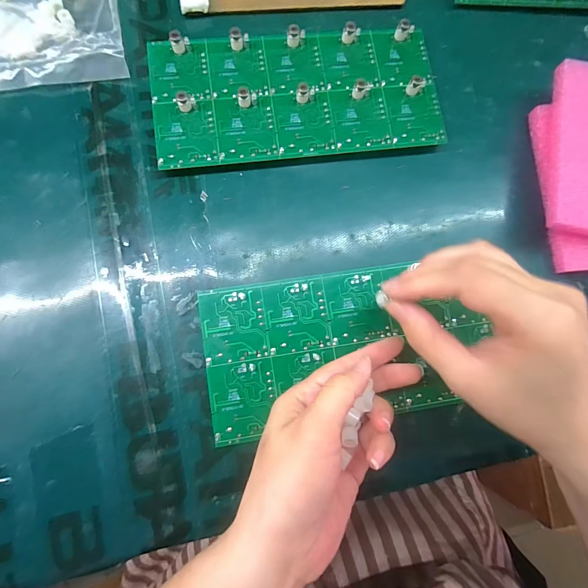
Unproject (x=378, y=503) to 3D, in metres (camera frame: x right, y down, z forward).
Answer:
(0.077, 0.190, 0.298)

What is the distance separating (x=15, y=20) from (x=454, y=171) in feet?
1.18

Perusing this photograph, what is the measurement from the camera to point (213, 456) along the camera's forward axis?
0.757 ft

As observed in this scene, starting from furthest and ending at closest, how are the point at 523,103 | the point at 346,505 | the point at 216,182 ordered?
1. the point at 523,103
2. the point at 216,182
3. the point at 346,505

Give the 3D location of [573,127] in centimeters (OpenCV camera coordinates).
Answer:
(21.6, -12.9, 25.4)

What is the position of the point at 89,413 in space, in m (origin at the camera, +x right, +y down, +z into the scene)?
(-0.142, 0.083, 0.227)

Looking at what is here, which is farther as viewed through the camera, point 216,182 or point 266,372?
point 216,182

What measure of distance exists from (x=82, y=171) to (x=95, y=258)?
6.9cm

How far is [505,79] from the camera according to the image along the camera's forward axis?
286mm

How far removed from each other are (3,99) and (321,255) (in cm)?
27.0

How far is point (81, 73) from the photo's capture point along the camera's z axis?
0.825 ft

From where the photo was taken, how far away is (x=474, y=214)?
27.2 cm

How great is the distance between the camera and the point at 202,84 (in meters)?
0.26

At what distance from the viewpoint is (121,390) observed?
0.23 m

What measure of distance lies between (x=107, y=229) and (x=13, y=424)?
147 mm

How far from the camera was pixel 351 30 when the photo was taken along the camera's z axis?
0.26 meters

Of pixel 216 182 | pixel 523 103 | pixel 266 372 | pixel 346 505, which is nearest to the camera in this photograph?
pixel 346 505

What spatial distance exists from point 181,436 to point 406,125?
29.3 cm

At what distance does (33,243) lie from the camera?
0.782 feet

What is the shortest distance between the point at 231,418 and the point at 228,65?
0.27 meters

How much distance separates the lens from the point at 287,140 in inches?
10.03

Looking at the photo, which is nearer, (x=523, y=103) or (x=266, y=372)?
(x=266, y=372)
